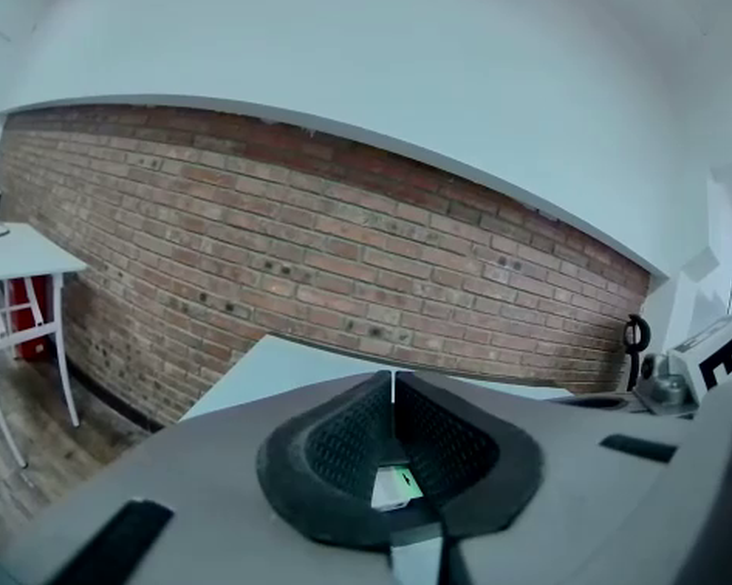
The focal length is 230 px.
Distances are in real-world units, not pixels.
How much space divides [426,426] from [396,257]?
26.31 inches

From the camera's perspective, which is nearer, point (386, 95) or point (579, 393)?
point (386, 95)

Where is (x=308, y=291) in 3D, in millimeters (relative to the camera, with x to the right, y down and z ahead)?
(-182, -1, 745)

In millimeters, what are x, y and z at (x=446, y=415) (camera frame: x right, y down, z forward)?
(27, 44, 77)

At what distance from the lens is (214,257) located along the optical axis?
71.6 cm

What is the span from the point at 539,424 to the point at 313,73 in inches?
31.88

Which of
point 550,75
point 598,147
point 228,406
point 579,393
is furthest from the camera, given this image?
point 579,393

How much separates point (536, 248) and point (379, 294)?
0.619m

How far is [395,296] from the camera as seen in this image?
0.755 metres

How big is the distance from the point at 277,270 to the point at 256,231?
0.470 feet

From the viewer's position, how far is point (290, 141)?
65.1 cm

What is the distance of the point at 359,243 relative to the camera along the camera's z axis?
28.37 inches

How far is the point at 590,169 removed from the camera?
547 mm

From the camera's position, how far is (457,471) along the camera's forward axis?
2.68 inches

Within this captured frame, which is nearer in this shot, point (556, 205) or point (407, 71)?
point (407, 71)

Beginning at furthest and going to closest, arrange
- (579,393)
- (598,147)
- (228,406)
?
(579,393) → (598,147) → (228,406)

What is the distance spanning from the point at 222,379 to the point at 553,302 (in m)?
1.115

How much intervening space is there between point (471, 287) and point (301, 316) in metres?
0.579

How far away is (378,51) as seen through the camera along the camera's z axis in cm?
47.2

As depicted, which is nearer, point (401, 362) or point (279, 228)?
point (279, 228)

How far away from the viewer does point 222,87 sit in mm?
486

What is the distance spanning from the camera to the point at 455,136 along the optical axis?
532 mm

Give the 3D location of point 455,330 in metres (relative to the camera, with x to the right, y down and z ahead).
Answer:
(0.311, 0.139, 0.783)
